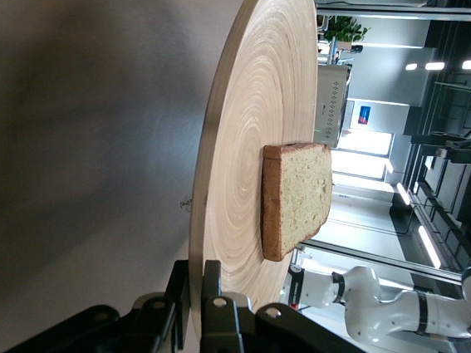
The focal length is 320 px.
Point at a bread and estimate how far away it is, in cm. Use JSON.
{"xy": [296, 169], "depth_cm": 27.6}
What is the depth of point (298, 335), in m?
0.097
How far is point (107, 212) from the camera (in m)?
0.233
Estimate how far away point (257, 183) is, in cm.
26.2
